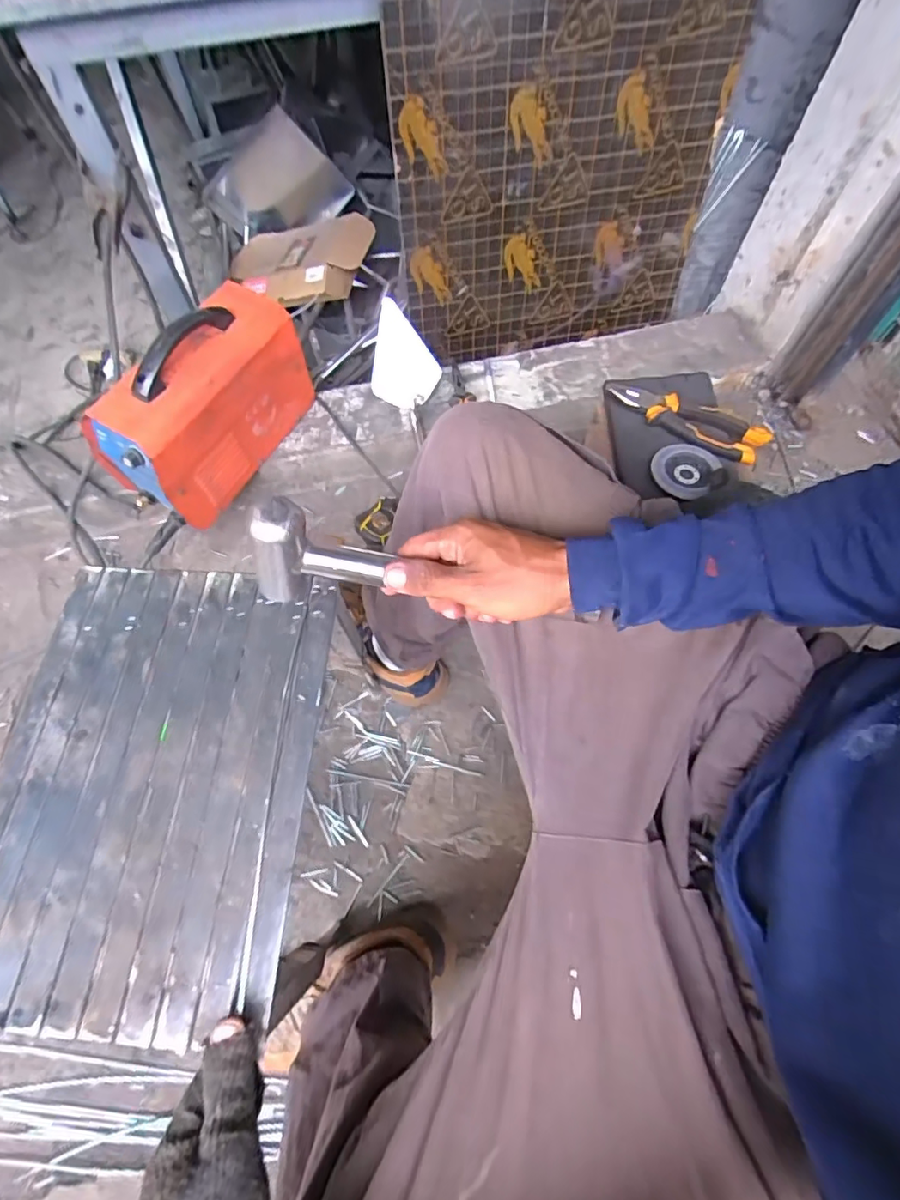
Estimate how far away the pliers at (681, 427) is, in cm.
66.2
